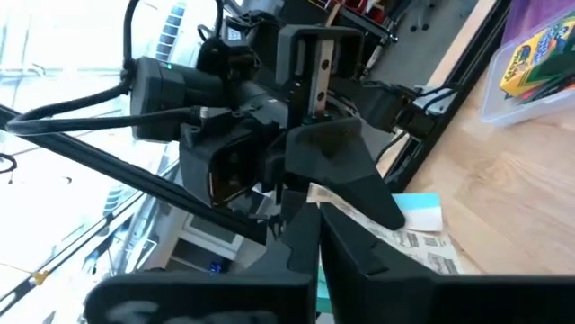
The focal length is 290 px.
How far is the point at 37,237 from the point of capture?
3.264 metres

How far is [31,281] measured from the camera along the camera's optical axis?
127.23 inches

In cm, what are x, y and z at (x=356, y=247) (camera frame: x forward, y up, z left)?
(7.0, -2.0, -1.6)

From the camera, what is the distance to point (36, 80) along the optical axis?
2946 mm

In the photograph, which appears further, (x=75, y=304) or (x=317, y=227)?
(x=75, y=304)

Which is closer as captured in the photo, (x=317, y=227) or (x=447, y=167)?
(x=317, y=227)

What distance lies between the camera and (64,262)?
3596mm

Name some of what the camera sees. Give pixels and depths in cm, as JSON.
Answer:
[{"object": "yellow-green crayon box", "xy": [539, 54], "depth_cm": 36.2}]

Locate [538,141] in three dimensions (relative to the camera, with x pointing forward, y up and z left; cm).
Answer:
(35.9, 2.7, -31.2)

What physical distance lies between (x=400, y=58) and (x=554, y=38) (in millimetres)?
3441

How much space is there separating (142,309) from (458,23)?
10.230 feet

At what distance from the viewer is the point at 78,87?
3.405 meters

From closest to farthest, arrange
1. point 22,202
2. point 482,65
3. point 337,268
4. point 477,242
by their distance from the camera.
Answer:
point 337,268 → point 477,242 → point 482,65 → point 22,202

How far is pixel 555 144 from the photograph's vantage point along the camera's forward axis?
338 mm

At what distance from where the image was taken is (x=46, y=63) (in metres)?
2.999

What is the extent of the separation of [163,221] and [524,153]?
4.862 meters

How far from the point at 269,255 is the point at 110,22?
178.50 inches

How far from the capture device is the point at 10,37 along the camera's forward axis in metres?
2.642
